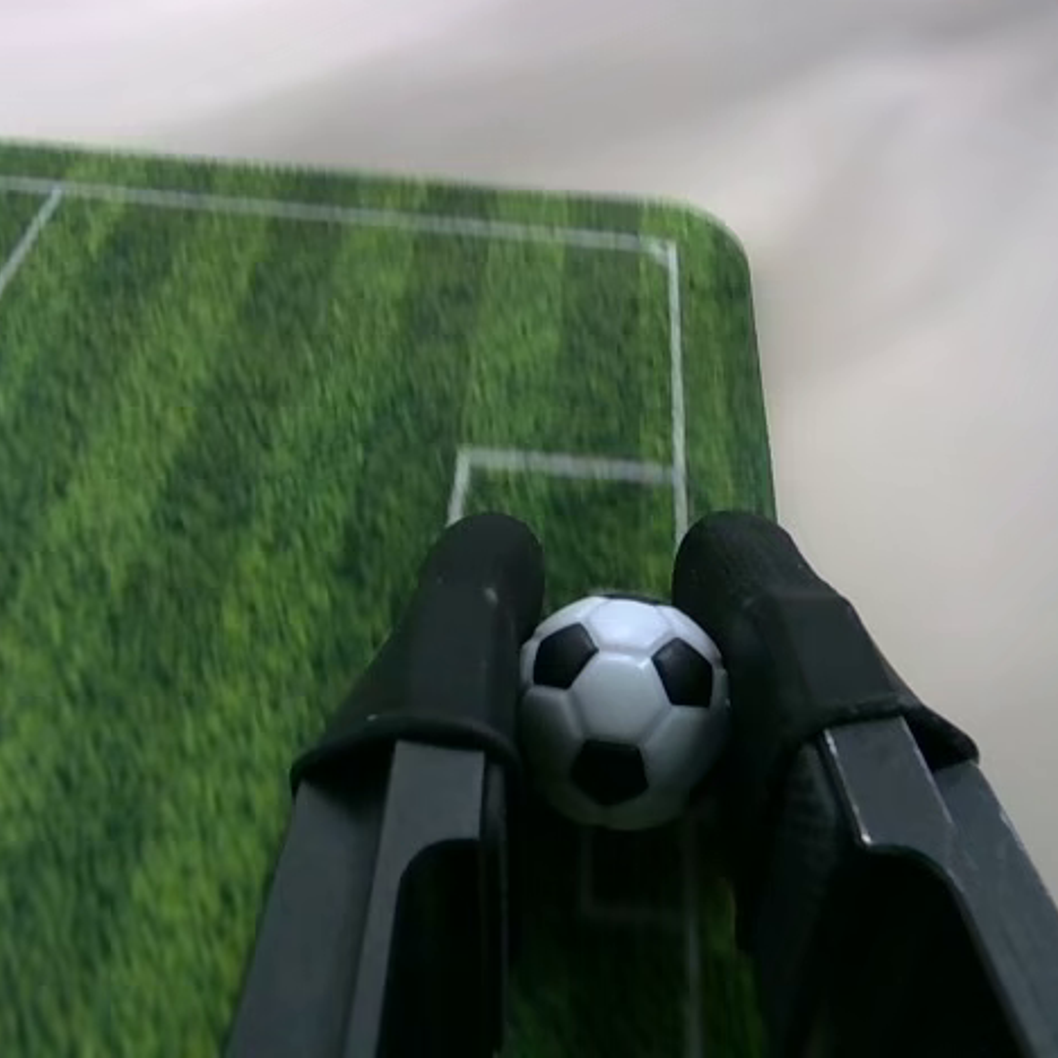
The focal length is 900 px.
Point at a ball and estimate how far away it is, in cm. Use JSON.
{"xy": [618, 708], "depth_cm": 7.7}
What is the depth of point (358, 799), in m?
0.060
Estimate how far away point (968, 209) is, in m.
0.168
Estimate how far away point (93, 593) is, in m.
0.104
